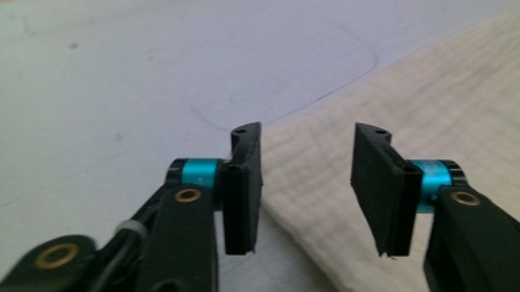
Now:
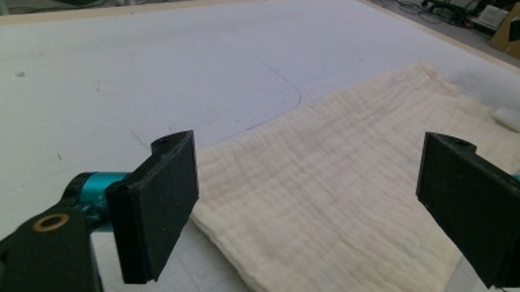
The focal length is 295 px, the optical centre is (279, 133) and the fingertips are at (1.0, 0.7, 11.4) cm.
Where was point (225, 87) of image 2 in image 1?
[288, 49]
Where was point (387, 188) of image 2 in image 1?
[505, 172]
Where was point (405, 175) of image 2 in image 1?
out of view
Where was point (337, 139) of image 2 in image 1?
[433, 110]
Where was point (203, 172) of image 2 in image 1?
[278, 155]
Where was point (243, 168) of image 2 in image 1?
[323, 149]
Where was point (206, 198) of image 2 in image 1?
[284, 186]
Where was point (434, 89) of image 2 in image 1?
out of view
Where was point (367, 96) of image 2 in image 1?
[465, 53]
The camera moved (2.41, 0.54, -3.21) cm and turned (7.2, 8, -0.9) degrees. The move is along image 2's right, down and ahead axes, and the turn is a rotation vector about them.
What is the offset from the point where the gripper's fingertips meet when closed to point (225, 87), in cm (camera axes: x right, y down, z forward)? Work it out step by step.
Match in image 1: (288, 49)
Lens distortion: small
With the camera's turn undone = (288, 49) rotated by (-7.2, -8, 0.9) degrees = (248, 87)
Disparity in x = 248 − 225 = 23 px
Pixels from centre = 248 − 279 = -31 px
Depth = (focal length × move right − pixels from centre × move ahead) / disparity = (295 × 2.41 − (-31) × (-3.21)) / 23 = (710.95 − 99.51) / 23 = 611.44 / 23 = 26.6 cm
Right of the camera = (x − centre x) × depth / focal length = (225 − 279) × 26.6 / 295 = -4.9 cm
Down from the camera = (y − centre y) × depth / focal length = (87 − 133) × 26.6 / 295 = -4.1 cm
From the fingertips = (right, down, depth) − fingertips = (-4.9, -4.1, 26.6) − (1.0, 0.7, 11.4) = (-5.9, -4.8, 15.2) cm
Between the fingers? no
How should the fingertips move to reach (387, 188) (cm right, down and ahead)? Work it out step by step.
Match in image 1: (505, 172)
Lens distortion: small
With the camera's turn undone = (505, 172) rotated by (-7.2, -8, 0.9) degrees = (449, 208)
Disparity in x = 449 − 387 = 62 px
Pixels from centre = 449 − 279 = 170 px
Depth = (focal length × move right − pixels from centre × move ahead) / disparity = (295 × 2.41 − 170 × (-3.21)) / 62 = (710.95 − (-545.7)) / 62 = 1256.65 / 62 = 20.3 cm
Right of the camera = (x − centre x) × depth / focal length = (387 − 279) × 20.3 / 295 = 7.4 cm
Down from the camera = (y − centre y) × depth / focal length = (188 − 133) × 20.3 / 295 = 3.8 cm
From the fingertips = (right, down, depth) − fingertips = (7.4, 3.8, 20.3) − (1.0, 0.7, 11.4) = (6.4, 3.1, 8.9) cm
Between the fingers? no
